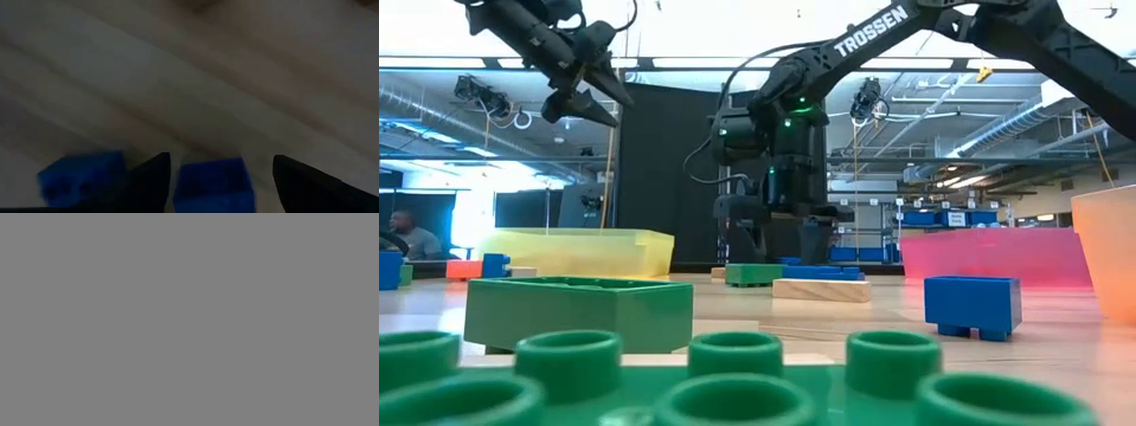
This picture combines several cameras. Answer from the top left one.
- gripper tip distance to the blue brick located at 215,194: 2.4 cm
